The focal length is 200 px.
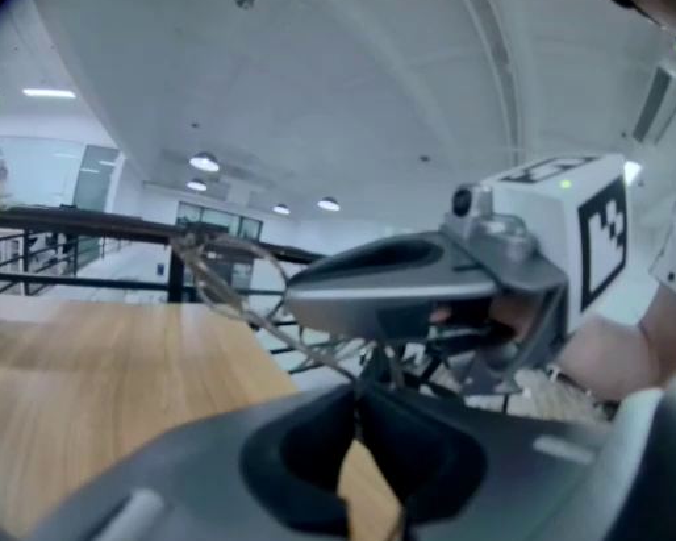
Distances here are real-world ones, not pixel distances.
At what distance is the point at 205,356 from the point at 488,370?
19.77 inches

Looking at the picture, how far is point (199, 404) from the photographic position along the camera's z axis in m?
0.25

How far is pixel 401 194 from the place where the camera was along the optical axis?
15.989 ft

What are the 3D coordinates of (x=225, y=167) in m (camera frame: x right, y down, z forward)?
(-3.101, -2.829, 4.841)

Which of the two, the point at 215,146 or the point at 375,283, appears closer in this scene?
the point at 375,283

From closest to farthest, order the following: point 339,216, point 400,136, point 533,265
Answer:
point 533,265
point 400,136
point 339,216

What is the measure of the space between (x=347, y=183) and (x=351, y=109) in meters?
2.42

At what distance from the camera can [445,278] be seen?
94mm

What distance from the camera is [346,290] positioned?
0.341ft

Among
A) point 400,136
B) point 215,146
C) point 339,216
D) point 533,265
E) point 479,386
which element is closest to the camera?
point 533,265

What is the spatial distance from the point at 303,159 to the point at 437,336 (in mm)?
5172

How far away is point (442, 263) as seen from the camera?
0.339 ft

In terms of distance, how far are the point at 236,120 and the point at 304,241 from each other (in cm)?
408.1

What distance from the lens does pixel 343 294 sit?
4.09 inches

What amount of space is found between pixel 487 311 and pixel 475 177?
16.889ft

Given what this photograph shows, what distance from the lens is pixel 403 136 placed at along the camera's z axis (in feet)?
10.43

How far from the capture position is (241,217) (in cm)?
628.6

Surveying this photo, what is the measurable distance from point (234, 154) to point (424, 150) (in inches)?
169.06

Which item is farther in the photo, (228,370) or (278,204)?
(278,204)

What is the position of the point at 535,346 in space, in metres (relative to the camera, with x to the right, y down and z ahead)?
(0.106, 0.040, 0.072)

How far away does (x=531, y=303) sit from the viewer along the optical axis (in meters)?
0.08

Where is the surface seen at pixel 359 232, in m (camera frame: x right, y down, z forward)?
(0.652, -1.172, 5.971)

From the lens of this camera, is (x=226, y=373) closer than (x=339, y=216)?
Yes
